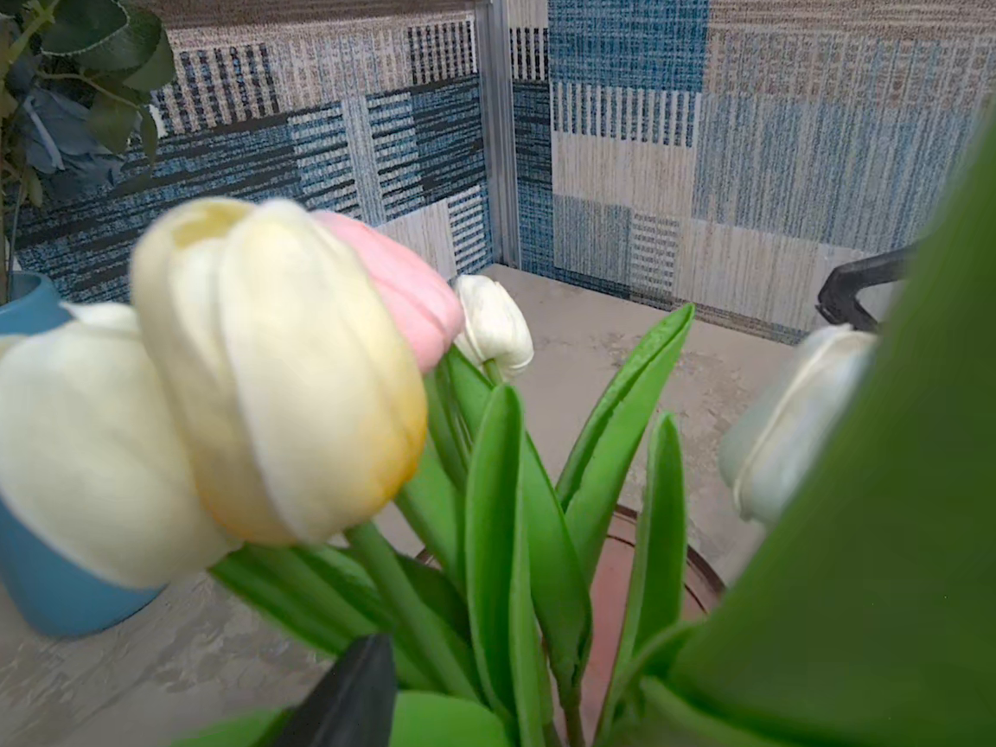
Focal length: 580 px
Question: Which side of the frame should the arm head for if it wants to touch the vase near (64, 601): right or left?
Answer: left

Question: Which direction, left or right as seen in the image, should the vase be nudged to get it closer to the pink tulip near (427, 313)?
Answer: right

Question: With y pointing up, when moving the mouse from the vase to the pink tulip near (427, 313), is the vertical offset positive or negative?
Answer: positive

